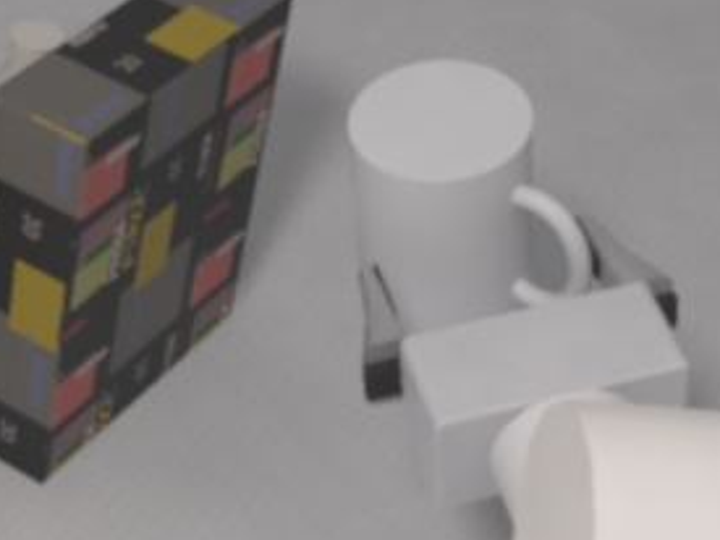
Prompt: distance the mug near [454, 195] and pixel [312, 142]
a) 665 millimeters
b) 1374 millimeters
c) 463 millimeters
d) 956 millimeters
Response: c

Prompt: Depth check: which is nearer the camera, pixel [697, 501] or the mug near [454, 195]?
a) the mug near [454, 195]
b) pixel [697, 501]
Response: b

Prompt: Pixel [383, 79] is it farther from camera than pixel [310, 119]?
a) No
b) Yes
Response: a

Prompt: How far away does the box near [113, 211] sit from the point where this was shot?
a) 6390 millimeters
b) 3475 millimeters
c) 1028 millimeters
d) 1890 millimeters
Response: c

Prompt: Is pixel [200, 234] nearer to the point the photo was taken from than pixel [312, 142]?
a) Yes
b) No
Response: a

Prompt: What distance separates pixel [137, 242] from the camera?
a) 192 millimeters
b) 340 millimeters
c) 1070 millimeters
d) 603 millimeters
Response: c

Prompt: For this image, determine the depth of pixel [142, 64].
a) 1029 millimeters
b) 489 millimeters
Response: a

